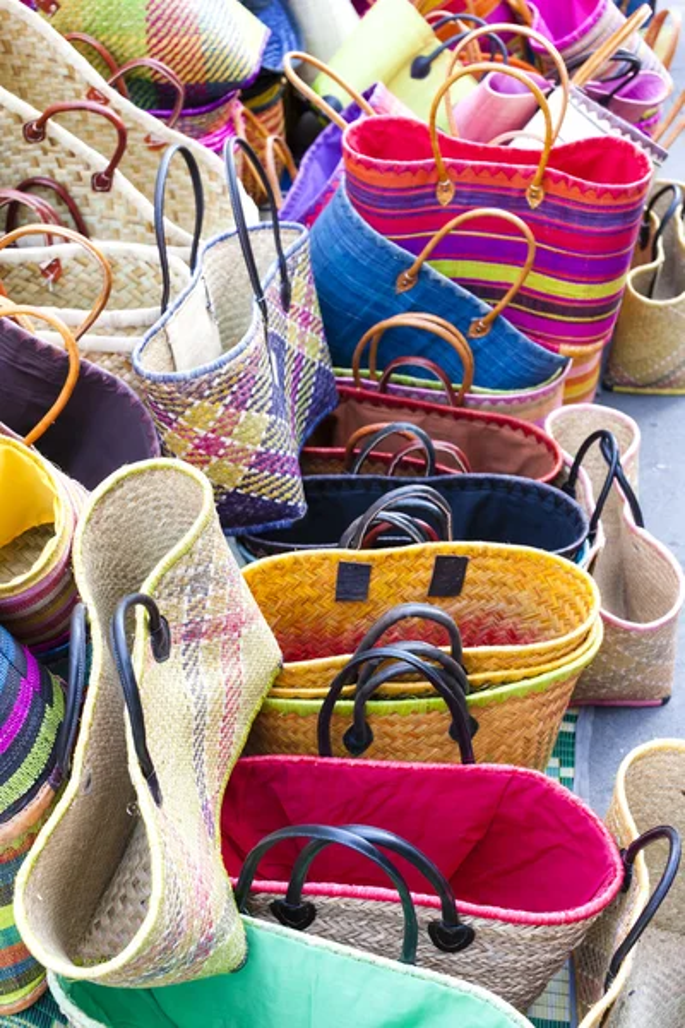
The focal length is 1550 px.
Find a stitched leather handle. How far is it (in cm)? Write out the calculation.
Location: (129, 674)
Endpoints: (134, 593), (158, 806)
Apparent size = sqrt((158 - 134)**2 + (806 - 593)**2) = 214 px
True size ~ 16.9 cm
Distance from the camera = focal length * true size / apparent size = 1550 * 16.9 / 214 = 122.4 cm
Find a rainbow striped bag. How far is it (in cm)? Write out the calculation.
Location: (523, 185)
Endpoints: (345, 134), (625, 274)
Apparent size = sqrt((625 - 345)**2 + (274 - 134)**2) = 313 px
True size ~ 42.4 cm
Distance from the camera = focal length * true size / apparent size = 1550 * 42.4 / 313 = 210.0 cm
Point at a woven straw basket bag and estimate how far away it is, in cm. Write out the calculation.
Location: (149, 742)
Endpoints: (124, 984), (180, 465)
Apparent size = sqrt((180 - 124)**2 + (984 - 465)**2) = 522 px
True size ~ 44.8 cm
Distance from the camera = focal length * true size / apparent size = 1550 * 44.8 / 522 = 133.0 cm
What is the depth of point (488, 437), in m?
1.95
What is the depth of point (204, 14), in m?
2.24
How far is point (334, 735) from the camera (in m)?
1.53
